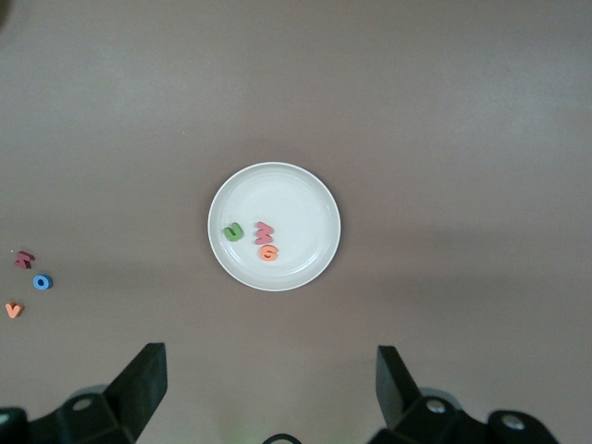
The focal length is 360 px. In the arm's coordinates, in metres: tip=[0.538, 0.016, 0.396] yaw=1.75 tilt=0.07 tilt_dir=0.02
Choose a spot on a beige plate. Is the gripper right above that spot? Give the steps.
Beige plate: pixel (287, 199)
Going straight down, the gripper lands at: (291, 214)
Error right in the image ~ -0.006 m
Error up in the image ~ 0.023 m
Image right, in the arm's axes = (cos(yaw), sin(yaw)) = (cos(1.75), sin(1.75)) = (-0.178, 0.984)
Image up, in the arm's axes = (-sin(yaw), cos(yaw)) = (-0.984, -0.178)
Move = error right * image right + error up * image up = -0.006 * (-0.178, 0.984) + 0.023 * (-0.984, -0.178) = (-0.022, -0.010) m
Target = tip + move = (0.538, 0.016) + (-0.022, -0.010) = (0.516, 0.006) m
Length of the move = sqrt((-0.022)**2 + (-0.010)**2) = 0.024 m
Lined up (within 0.02 m)? 0.024 >= 0.02, so no
